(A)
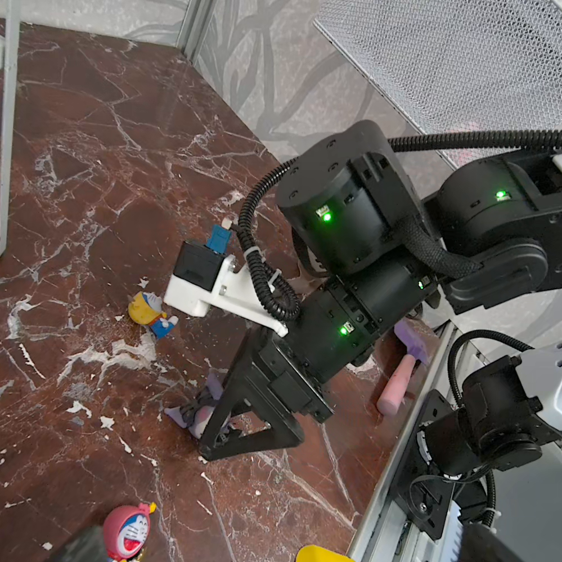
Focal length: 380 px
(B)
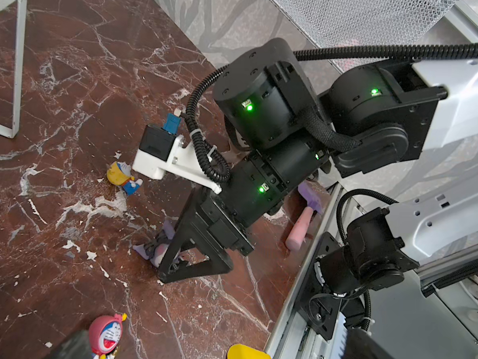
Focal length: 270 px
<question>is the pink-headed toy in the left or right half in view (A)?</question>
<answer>Left</answer>
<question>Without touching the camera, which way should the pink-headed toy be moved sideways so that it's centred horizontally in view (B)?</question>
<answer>Right</answer>
